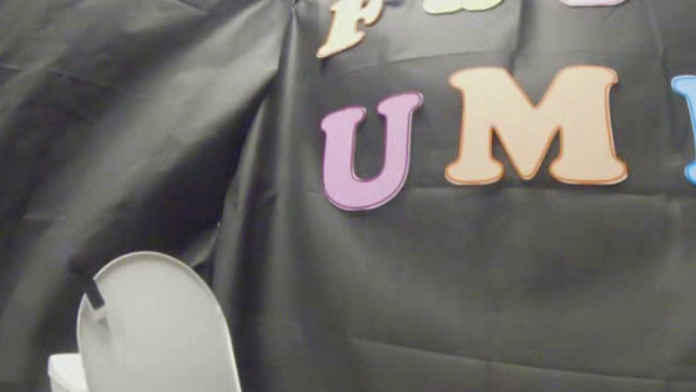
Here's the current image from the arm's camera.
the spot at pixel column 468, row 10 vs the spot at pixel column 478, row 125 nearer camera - The spot at pixel column 478, row 125.
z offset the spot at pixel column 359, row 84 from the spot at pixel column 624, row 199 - 44 centimeters.
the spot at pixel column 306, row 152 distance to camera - 102 centimeters.
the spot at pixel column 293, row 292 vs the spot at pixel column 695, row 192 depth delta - 41 centimeters.
